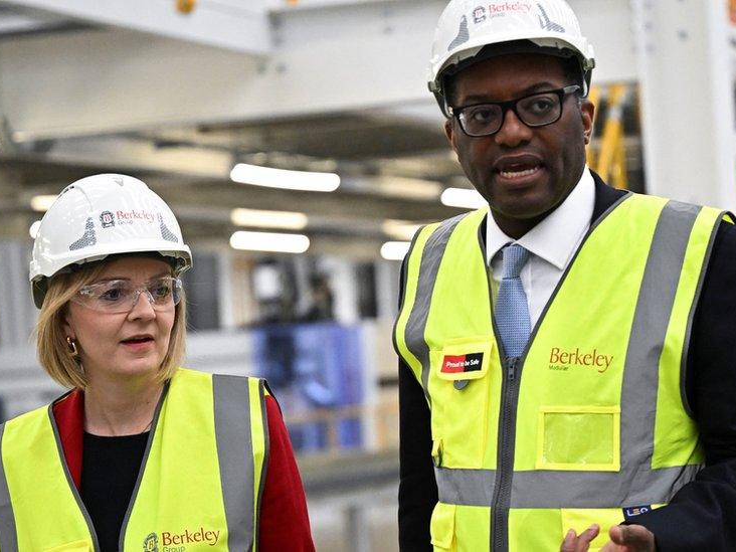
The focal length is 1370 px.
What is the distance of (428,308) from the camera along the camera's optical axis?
2.58 meters

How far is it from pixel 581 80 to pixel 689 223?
0.31 meters

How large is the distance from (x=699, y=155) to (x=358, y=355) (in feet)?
50.4

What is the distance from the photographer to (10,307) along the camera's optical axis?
25.5 meters

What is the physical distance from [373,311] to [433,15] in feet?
91.0

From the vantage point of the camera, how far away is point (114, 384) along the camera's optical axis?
2842 mm

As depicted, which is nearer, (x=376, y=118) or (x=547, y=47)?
(x=547, y=47)

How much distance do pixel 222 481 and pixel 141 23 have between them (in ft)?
16.8

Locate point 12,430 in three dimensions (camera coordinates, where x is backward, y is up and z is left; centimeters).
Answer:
(-288, -32, 74)

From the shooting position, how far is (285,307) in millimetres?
24835

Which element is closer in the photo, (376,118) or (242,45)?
(242,45)

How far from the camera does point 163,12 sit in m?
7.64

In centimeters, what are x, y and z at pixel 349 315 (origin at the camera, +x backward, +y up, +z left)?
(-3486, -100, 47)

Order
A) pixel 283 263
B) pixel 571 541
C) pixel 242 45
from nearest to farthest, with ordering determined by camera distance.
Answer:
pixel 571 541
pixel 242 45
pixel 283 263

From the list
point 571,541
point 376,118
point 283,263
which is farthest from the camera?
point 283,263

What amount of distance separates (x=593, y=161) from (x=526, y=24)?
9631mm

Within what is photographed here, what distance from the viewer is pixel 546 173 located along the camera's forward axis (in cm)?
230

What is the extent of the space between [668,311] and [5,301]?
2438cm

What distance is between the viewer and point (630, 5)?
697cm

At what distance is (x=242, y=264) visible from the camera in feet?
107

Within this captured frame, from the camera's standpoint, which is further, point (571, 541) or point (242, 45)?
point (242, 45)

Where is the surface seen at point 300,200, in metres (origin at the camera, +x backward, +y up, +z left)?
(-15.97, 0.88, 0.79)

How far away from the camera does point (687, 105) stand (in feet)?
21.7
